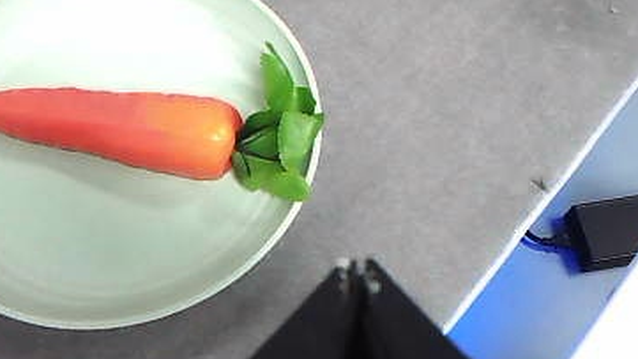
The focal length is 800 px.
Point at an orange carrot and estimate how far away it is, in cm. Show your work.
Pixel: (174, 133)
Edge pixels: (96, 155), (104, 90)
Size in pixels = sqrt((104 - 96)^2 + (155 - 90)^2) = 65 px
Physical size ≈ 3.2 cm
Depth = focal length * physical size / size in pixels = 800 * 3.2 / 65 = 39.4 cm
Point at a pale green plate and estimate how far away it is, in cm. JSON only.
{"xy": [52, 237], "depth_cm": 38.2}
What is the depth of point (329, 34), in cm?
45.0
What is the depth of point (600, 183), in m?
1.218
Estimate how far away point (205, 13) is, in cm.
42.9
